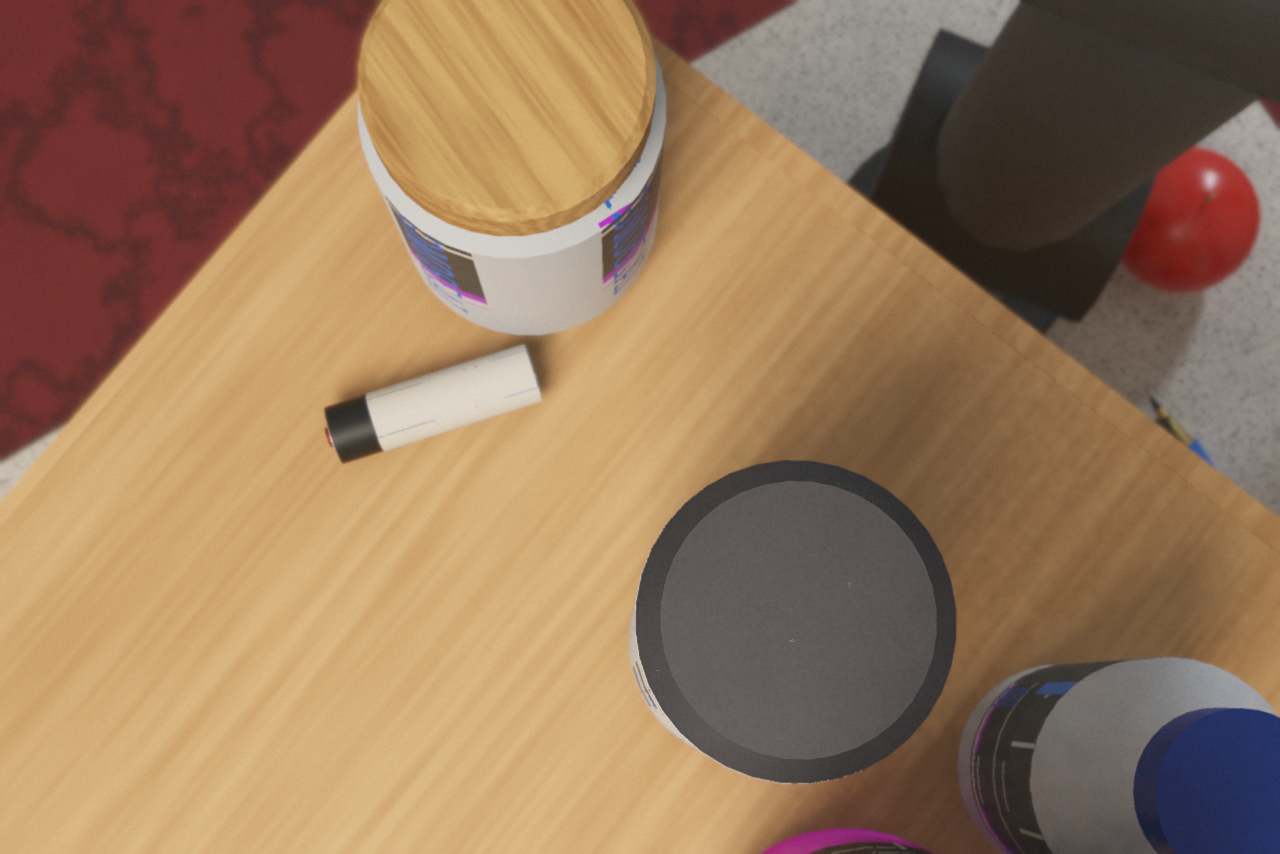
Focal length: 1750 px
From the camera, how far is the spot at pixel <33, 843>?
407 millimetres
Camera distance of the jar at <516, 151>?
329 millimetres
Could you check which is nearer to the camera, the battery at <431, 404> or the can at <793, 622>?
the can
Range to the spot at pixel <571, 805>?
410 millimetres
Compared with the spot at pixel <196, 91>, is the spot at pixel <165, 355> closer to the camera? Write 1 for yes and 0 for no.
1
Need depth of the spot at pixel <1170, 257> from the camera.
844 millimetres
